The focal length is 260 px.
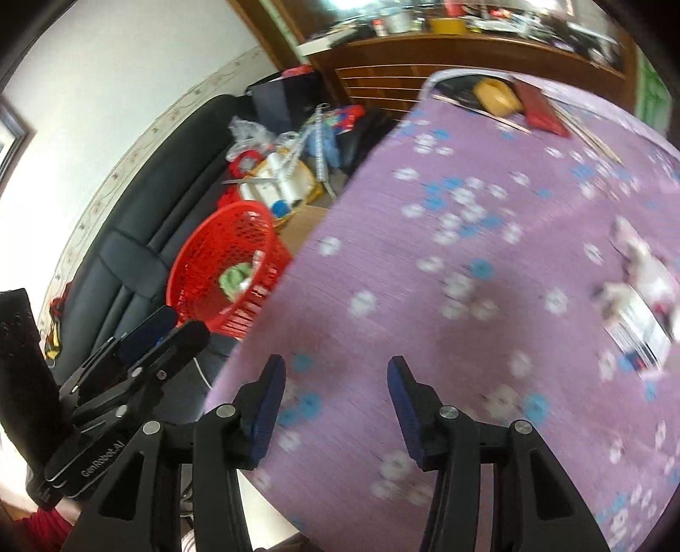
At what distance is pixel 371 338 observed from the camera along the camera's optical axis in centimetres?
23.3

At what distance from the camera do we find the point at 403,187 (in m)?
0.295

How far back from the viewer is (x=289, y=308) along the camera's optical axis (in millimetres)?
281

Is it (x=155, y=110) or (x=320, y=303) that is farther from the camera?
(x=155, y=110)

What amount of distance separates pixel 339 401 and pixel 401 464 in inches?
3.12

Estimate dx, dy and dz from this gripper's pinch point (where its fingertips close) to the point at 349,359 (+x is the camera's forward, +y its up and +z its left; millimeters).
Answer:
(103, -23, -12)

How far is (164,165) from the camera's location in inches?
33.85

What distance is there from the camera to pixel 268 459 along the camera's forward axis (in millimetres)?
211

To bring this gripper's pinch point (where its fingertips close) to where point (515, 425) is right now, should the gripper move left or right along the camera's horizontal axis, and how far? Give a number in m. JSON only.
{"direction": "right", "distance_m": 0.059}

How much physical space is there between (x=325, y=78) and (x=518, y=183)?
111.9 cm

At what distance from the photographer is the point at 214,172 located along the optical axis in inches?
38.43

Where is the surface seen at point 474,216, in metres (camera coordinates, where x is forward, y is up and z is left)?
(0.242, 0.083, -0.149)

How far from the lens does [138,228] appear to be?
2.805 ft

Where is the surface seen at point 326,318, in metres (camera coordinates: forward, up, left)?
(0.260, -0.025, 0.009)

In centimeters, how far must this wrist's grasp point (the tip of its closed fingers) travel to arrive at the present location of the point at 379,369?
10.0

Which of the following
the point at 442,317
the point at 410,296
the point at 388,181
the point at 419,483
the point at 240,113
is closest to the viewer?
the point at 419,483

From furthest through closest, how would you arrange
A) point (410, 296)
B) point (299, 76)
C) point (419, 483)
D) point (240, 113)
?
point (240, 113)
point (299, 76)
point (410, 296)
point (419, 483)

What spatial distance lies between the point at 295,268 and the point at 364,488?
0.245 meters

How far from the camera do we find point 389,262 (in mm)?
260

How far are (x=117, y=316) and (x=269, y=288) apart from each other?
3.479 feet

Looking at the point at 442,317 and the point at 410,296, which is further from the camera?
the point at 410,296

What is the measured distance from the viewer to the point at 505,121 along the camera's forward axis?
279mm

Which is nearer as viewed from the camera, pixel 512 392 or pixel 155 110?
pixel 512 392

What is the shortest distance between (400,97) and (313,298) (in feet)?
3.044

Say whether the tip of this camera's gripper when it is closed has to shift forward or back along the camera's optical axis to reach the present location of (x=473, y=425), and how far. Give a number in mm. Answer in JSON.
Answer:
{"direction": "back", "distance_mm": 63}

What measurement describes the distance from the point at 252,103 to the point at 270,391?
1308 millimetres

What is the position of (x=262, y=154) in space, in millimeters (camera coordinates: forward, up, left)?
(892, 545, 287)
